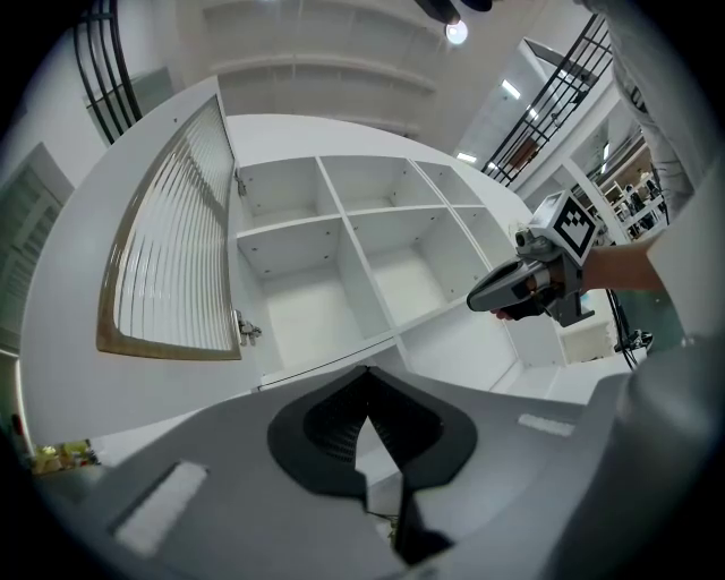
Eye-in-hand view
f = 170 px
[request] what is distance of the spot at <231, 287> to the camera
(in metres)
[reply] About 0.255 metres from the camera.
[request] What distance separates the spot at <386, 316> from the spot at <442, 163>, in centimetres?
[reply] About 87.1 centimetres, straight-line.
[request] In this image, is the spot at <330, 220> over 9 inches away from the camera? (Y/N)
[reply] Y
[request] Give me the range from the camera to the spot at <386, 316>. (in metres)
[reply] It's about 0.333 metres away.
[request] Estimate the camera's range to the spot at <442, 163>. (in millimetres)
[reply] About 723 millimetres from the camera.
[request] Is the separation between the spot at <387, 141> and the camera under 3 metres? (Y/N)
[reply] Y
